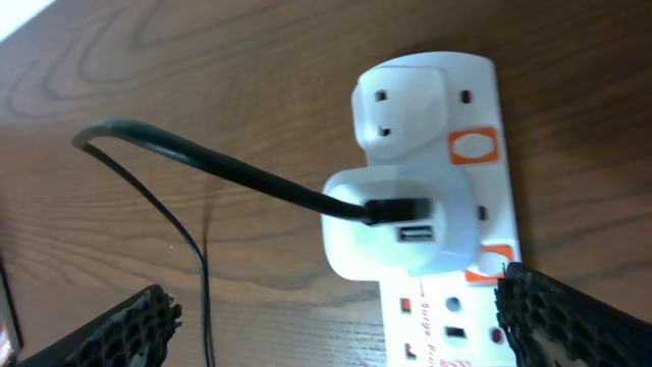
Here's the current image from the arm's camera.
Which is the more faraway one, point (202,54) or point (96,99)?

point (96,99)

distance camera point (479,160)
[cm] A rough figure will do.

15 centimetres

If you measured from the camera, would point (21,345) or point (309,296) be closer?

point (309,296)

